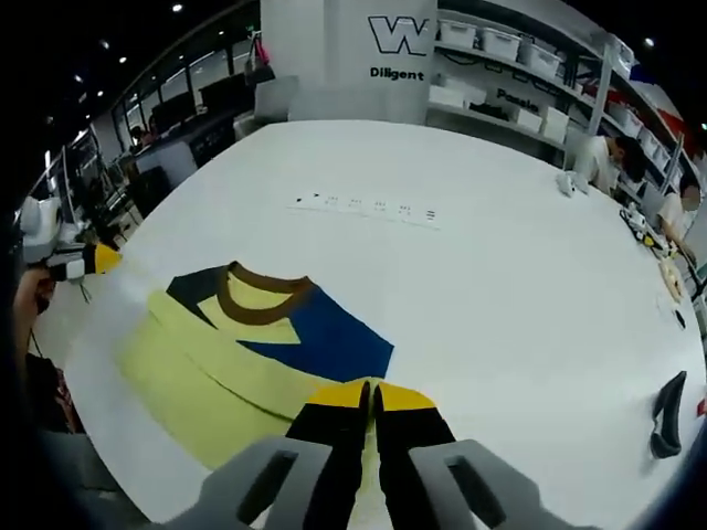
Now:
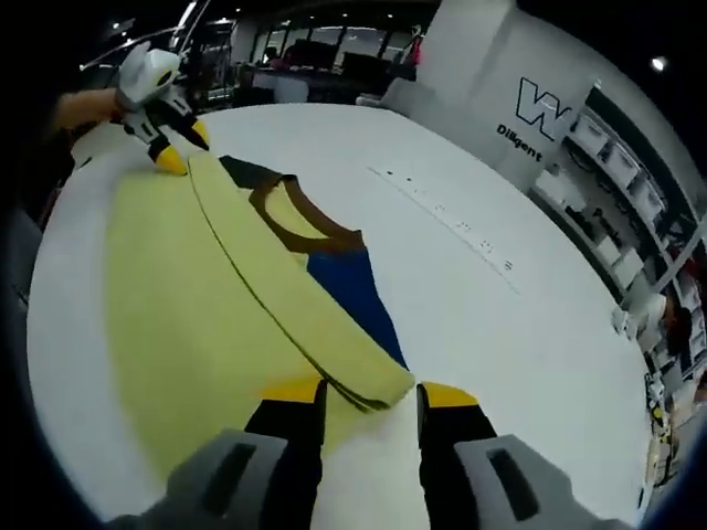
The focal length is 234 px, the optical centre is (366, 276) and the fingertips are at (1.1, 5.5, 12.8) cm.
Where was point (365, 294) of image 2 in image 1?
[337, 318]
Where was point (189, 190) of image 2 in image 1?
[169, 339]
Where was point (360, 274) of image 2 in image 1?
[326, 306]
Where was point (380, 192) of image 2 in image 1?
[302, 224]
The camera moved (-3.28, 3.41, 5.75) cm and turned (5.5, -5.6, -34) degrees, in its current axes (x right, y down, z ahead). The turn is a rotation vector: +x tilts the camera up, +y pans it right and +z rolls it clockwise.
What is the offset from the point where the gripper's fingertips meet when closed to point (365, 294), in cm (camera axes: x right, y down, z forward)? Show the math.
Match in image 1: (337, 318)
Lens distortion: small
Without the rotation = (337, 318) rotated by (-5.5, 5.6, 34) degrees = (333, 323)
Parallax in x = 333 - 365 = -32 px
Pixels from centre = 333 - 366 = -33 px
Depth = (focal length × move right - pixels from centre × move ahead) / parallax = (234 × (-3.28) - (-33) × 5.75) / (-32) = (-767.52 - (-189.75)) / (-32) = -577.77 / (-32) = 18.1 cm
Right of the camera = (x - centre x) × depth / focal length = (365 - 366) × 18.1 / 234 = -0.1 cm
Down from the camera = (y - centre y) × depth / focal length = (294 - 276) × 18.1 / 234 = 1.4 cm
Offset = (right, down, depth) - fingertips = (-0.1, 1.4, 18.1) - (1.1, 5.5, 12.8) = (-1.2, -4.1, 5.3) cm
Between the fingers? no
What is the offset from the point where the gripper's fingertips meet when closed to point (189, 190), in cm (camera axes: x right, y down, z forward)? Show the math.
Match in image 1: (169, 339)
Lens distortion: too large to triangulate
Estimated depth ≈ 18.9 cm
Right of the camera ≈ -19.5 cm
Down from the camera ≈ -9.5 cm
Offset = (right, down, depth) - fingertips = (-19.5, -9.5, 18.9) - (1.1, 5.5, 12.8) = (-20.6, -15.0, 6.1) cm
Between the fingers? no
